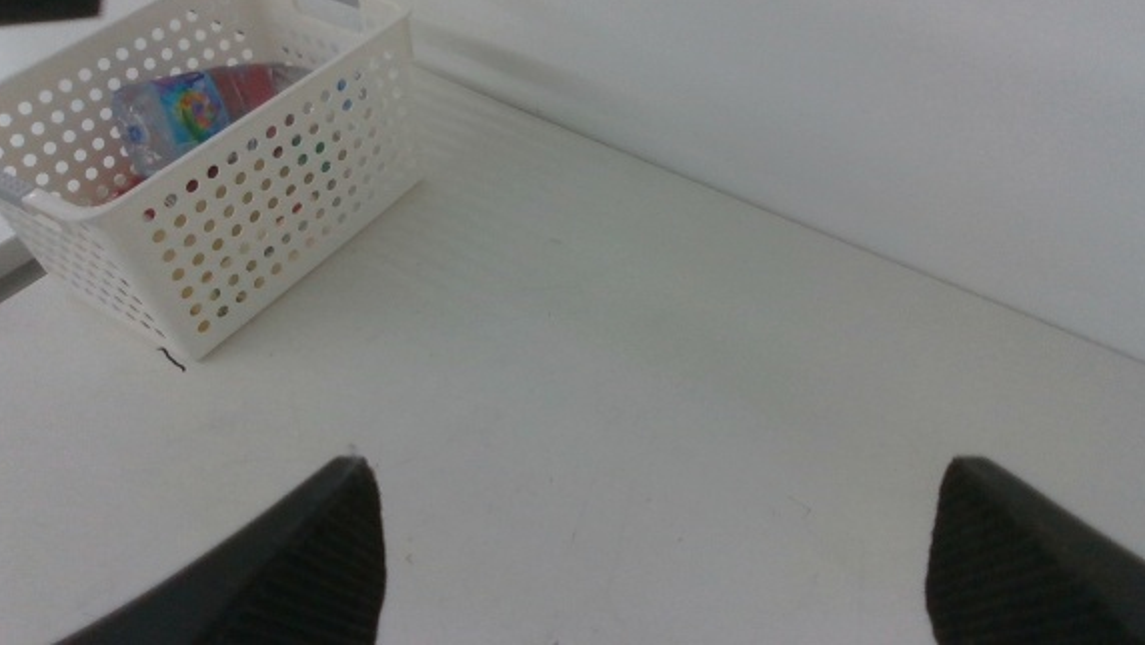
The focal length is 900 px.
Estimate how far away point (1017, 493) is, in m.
0.103
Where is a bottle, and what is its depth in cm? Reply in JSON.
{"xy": [179, 107], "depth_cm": 63.4}
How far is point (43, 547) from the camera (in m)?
0.496
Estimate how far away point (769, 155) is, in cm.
64.9
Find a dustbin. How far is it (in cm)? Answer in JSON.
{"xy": [231, 195], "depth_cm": 55.4}
